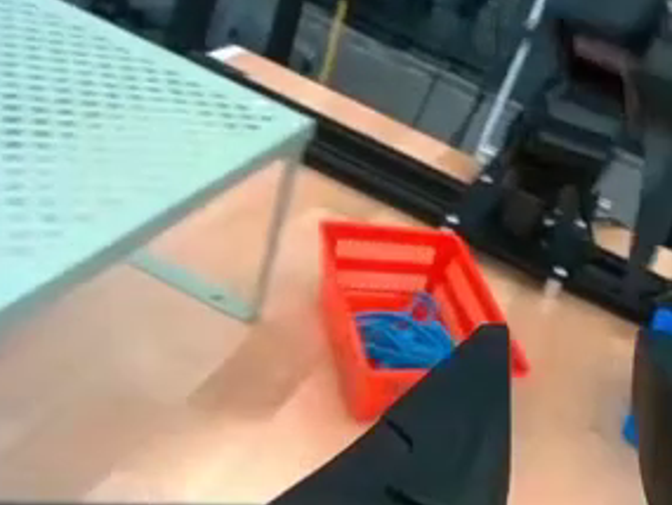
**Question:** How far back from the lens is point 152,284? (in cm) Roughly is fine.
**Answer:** 60cm

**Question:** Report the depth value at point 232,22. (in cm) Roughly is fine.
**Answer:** 301cm

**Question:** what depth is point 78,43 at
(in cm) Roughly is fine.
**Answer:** 52cm

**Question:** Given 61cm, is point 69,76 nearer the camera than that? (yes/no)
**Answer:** yes

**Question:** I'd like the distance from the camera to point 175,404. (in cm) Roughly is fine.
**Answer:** 51cm

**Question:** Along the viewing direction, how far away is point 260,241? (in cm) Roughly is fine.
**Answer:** 69cm

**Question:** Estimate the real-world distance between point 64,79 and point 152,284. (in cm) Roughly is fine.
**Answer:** 18cm

